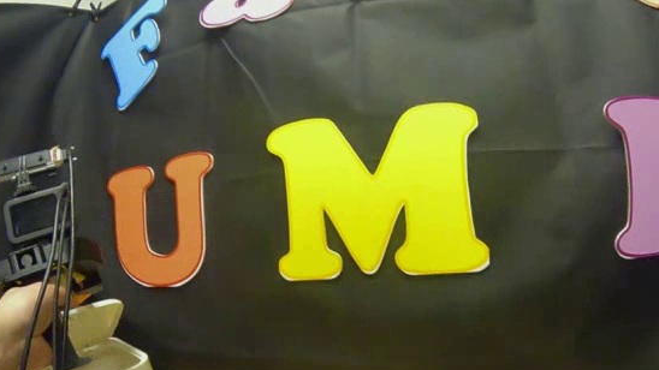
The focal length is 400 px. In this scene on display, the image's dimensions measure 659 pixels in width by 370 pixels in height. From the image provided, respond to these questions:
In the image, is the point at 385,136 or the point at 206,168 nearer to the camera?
the point at 385,136

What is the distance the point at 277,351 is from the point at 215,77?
0.647 meters

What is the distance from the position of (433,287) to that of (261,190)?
362 mm

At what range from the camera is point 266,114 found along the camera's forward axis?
72.1 centimetres

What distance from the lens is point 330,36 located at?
2.320 feet

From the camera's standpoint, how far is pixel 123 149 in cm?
82.5

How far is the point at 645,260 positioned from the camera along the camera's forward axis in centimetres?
46.3

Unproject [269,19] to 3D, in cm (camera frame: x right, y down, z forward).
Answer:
(-14.0, -41.2, 75.8)

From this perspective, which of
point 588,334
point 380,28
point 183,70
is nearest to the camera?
point 588,334

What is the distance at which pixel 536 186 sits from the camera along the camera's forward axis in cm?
53.6

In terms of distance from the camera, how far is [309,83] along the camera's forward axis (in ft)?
2.298

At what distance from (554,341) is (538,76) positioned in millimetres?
521

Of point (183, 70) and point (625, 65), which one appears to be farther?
point (183, 70)

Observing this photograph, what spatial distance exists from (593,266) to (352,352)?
0.455m

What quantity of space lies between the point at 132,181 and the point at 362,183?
53.3 cm

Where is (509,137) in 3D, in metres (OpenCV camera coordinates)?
(0.277, -0.097, 0.561)

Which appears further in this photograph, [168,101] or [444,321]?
[168,101]

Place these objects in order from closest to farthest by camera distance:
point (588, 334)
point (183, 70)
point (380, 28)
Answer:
point (588, 334), point (380, 28), point (183, 70)

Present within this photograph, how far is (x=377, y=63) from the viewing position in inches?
26.12

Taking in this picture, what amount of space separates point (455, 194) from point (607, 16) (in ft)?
1.751

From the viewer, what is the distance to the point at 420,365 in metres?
0.588

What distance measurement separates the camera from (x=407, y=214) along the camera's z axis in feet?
1.970

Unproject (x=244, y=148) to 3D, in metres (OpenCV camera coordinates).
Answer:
(-0.162, -0.084, 0.726)
